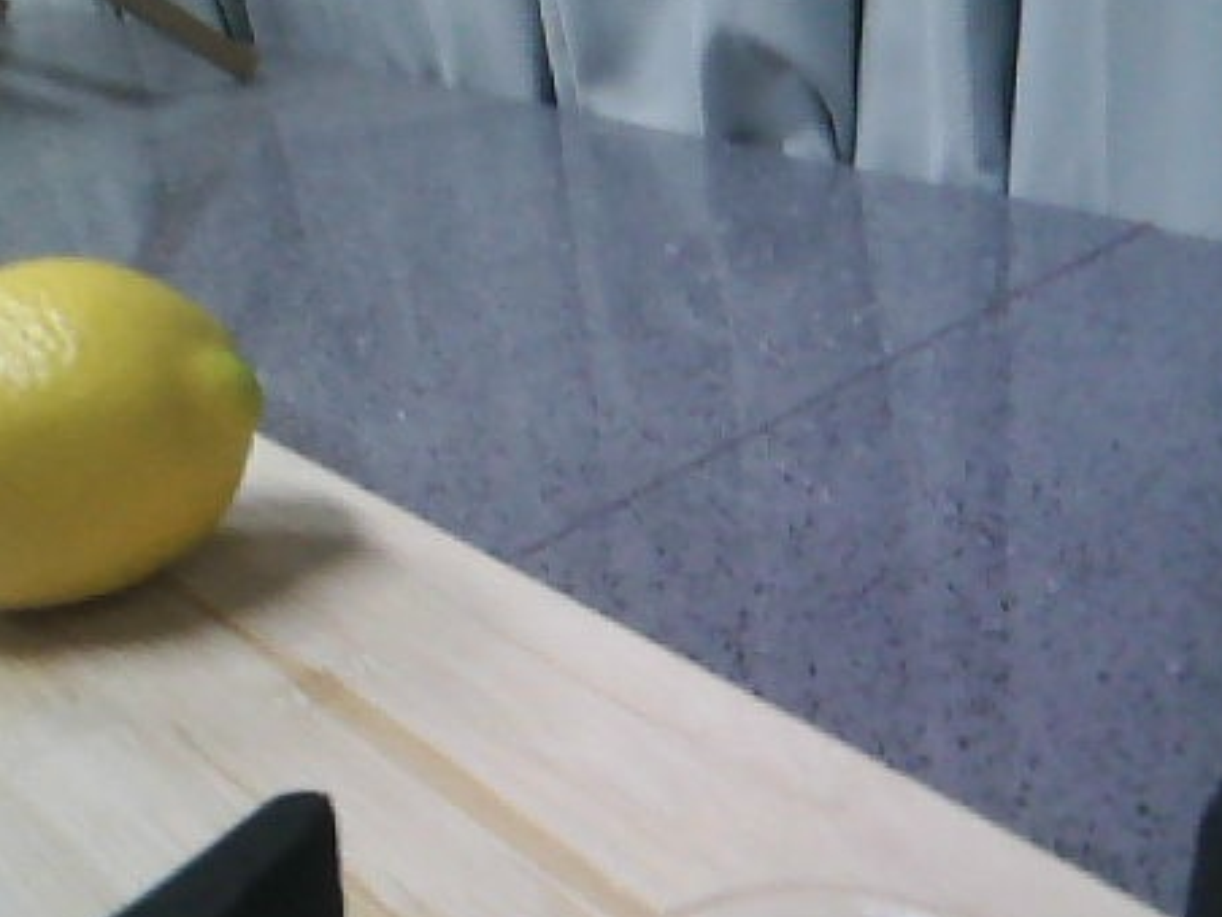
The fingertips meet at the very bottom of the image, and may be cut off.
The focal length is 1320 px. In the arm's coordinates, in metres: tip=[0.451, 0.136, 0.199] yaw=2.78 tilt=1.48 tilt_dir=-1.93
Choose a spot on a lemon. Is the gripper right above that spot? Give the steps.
Lemon: at (82, 398)
Spot straight below the gripper: below the image
Error right in the image ≈ -0.126 m
Error up in the image ≈ 0.139 m
Image right, in the arm's axes = (cos(yaw), sin(yaw)) = (cos(2.78), sin(2.78)) = (-0.935, 0.354)
Image up, in the arm's axes = (-sin(yaw), cos(yaw)) = (-0.354, -0.935)
Move = error right × image right + error up × image up = -0.126 × (-0.935, 0.354) + 0.139 × (-0.354, -0.935) = (0.069, -0.175) m
New position = tip + move = (0.451, 0.136) + (0.069, -0.175) = (0.520, -0.039) m
Length of the move = √(0.069² + (-0.175)²) = 0.188 m
Lined up (within 0.02 m)? 0.188 ≥ 0.02, so no
